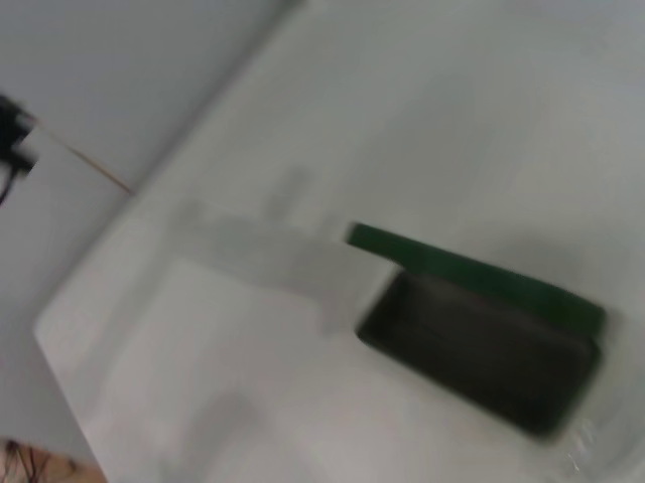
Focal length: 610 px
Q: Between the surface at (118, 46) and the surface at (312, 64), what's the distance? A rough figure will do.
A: Around 242 mm.
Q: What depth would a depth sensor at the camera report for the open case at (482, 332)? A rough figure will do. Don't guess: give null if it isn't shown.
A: Around 397 mm.
